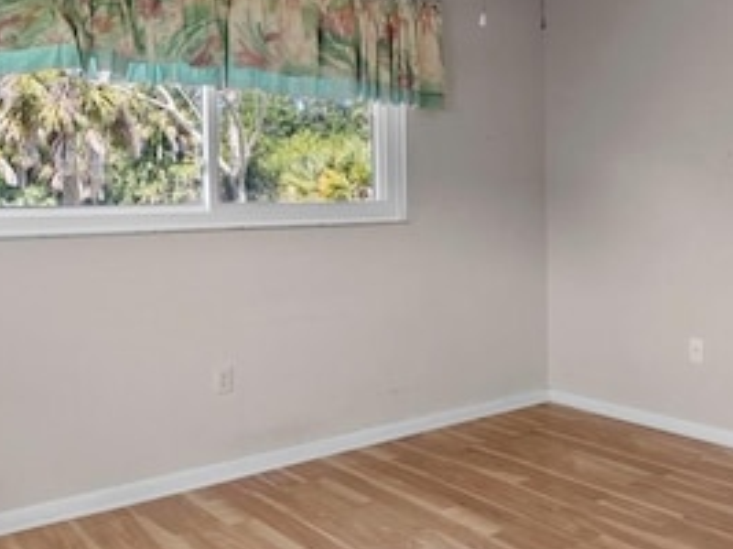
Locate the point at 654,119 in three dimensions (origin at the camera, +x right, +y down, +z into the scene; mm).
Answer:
(1432, -770, 3953)

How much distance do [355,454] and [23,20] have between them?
7.26 ft

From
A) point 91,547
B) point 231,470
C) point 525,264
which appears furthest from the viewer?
point 525,264

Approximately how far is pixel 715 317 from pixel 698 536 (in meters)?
1.29

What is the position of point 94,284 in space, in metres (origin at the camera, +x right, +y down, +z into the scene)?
(-0.99, 0.02, 3.44)

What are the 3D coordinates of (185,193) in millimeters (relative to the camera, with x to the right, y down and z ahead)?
(-715, -343, 3648)

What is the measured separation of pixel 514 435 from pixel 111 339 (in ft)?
6.16

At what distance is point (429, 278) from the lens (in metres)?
4.24

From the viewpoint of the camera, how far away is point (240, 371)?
3.75m

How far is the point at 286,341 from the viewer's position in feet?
12.7

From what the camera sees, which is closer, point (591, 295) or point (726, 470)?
point (726, 470)

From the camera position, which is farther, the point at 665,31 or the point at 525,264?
the point at 525,264

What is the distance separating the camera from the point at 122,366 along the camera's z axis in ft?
11.5

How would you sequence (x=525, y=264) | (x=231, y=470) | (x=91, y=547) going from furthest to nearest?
(x=525, y=264) → (x=231, y=470) → (x=91, y=547)

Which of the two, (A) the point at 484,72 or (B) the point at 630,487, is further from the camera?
(A) the point at 484,72

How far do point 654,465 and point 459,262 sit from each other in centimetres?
142

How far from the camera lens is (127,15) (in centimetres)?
329

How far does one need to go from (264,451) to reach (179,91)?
1562 millimetres

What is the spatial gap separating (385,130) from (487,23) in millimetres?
857

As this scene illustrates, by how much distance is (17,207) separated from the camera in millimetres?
3327

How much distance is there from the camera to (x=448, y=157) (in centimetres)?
426

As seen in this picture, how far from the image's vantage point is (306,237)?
389cm

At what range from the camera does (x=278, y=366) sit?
3.85 meters
